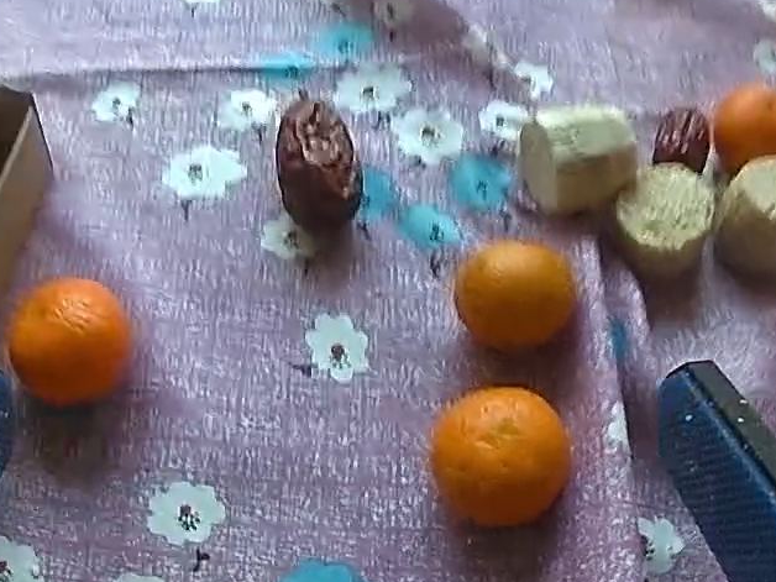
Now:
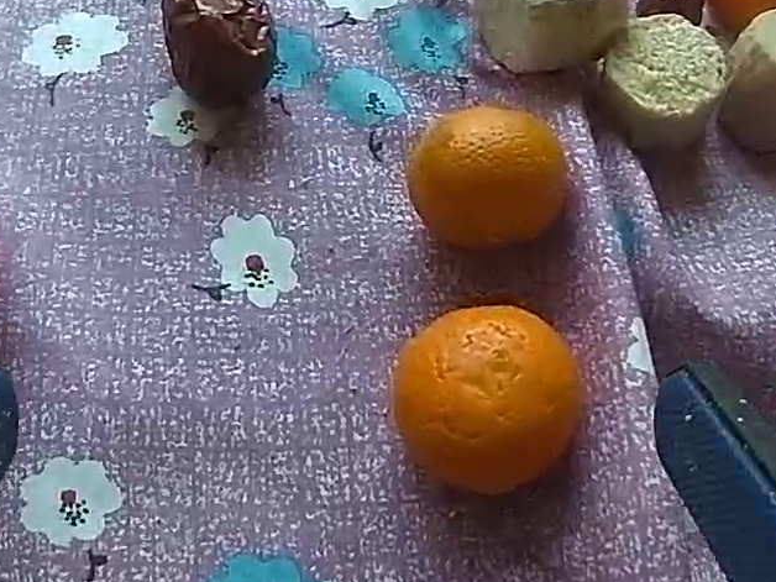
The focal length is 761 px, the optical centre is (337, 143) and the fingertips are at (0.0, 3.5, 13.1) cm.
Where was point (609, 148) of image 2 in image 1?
[614, 273]
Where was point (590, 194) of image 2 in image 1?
[592, 309]
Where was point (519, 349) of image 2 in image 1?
[522, 419]
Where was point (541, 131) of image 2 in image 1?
[558, 260]
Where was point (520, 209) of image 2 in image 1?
[535, 318]
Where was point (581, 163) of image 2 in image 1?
[588, 285]
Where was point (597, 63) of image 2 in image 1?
[611, 206]
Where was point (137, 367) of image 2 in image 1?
[244, 420]
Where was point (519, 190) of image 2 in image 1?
[534, 305]
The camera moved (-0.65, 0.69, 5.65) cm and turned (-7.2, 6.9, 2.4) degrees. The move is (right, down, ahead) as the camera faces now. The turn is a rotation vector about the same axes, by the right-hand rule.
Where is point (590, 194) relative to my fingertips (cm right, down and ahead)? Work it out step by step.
Same point in image 1: (592, 309)
Lens distortion: too large to triangulate
Estimated depth: about 15.6 cm
Right of the camera: about 5.4 cm
Down from the camera: about 1.1 cm
Offset = (right, down, depth) - fingertips = (5.4, 1.1, 15.6) - (0.0, 3.5, 13.1) = (5.4, -2.4, 2.5) cm
Would the fingertips close on that exact spot? no
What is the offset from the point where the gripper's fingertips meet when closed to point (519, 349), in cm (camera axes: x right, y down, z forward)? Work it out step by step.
Same point in image 1: (522, 419)
Lens distortion: too large to triangulate
Estimated depth: about 12.5 cm
Right of the camera: about 3.1 cm
Down from the camera: about 3.6 cm
Offset = (right, down, depth) - fingertips = (3.1, 3.6, 12.5) - (0.0, 3.5, 13.1) = (3.1, 0.1, -0.6) cm
Would the fingertips close on that exact spot? maybe
